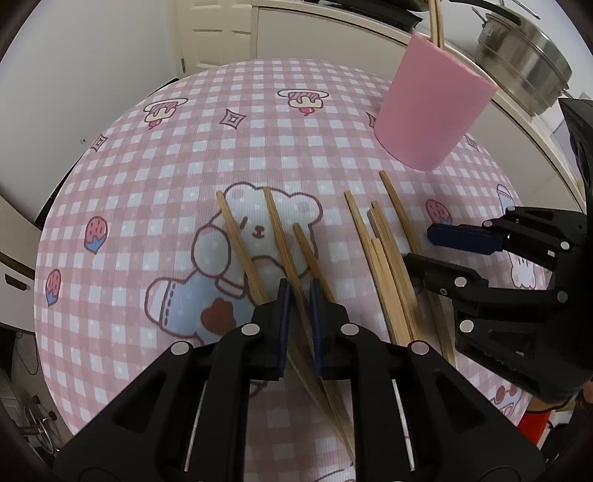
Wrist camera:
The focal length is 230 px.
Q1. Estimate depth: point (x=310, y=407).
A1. The distance between the lens and point (x=310, y=407) is 96 millimeters.

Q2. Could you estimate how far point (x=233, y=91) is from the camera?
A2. Looking through the camera, point (x=233, y=91) is about 205 millimeters away.

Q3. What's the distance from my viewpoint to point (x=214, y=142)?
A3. The range from the camera to point (x=214, y=142) is 168 millimeters.

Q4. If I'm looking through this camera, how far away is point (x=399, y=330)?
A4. Along the camera's viewing axis, point (x=399, y=330) is 117 millimeters out.

